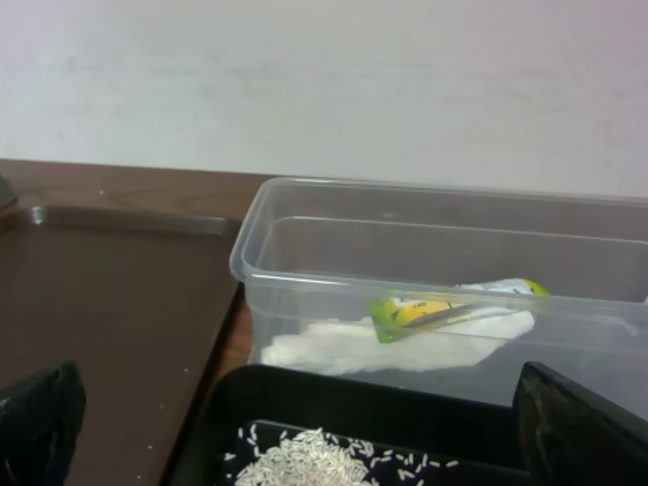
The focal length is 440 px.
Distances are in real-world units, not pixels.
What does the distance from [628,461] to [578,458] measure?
13 mm

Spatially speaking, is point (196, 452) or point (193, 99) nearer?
point (196, 452)

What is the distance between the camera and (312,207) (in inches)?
13.82

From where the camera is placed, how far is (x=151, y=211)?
0.492 metres

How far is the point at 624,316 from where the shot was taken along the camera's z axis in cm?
24.5

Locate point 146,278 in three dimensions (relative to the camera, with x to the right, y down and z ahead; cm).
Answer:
(-16.6, 3.3, 39.8)

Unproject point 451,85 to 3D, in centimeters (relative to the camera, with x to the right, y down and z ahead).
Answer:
(15.4, -19.1, 54.1)

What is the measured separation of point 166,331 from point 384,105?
0.385 metres

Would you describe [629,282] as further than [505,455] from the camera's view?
Yes

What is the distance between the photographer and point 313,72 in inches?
21.62

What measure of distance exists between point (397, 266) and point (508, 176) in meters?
0.297

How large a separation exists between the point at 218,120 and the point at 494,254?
1.329 feet

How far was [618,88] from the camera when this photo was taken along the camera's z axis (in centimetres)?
52.5

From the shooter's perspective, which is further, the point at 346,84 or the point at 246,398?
the point at 346,84

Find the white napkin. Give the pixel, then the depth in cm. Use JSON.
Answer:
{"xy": [407, 343], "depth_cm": 30.7}

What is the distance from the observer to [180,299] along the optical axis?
0.375m

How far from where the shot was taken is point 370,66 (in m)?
0.539

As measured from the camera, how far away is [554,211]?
1.110 feet
